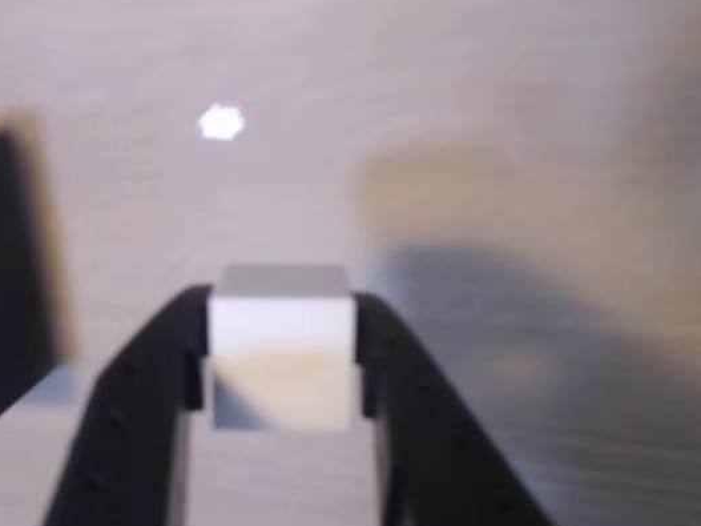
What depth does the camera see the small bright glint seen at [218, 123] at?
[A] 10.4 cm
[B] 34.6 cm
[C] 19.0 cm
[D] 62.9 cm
C

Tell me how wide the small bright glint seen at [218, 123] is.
1.5 cm.

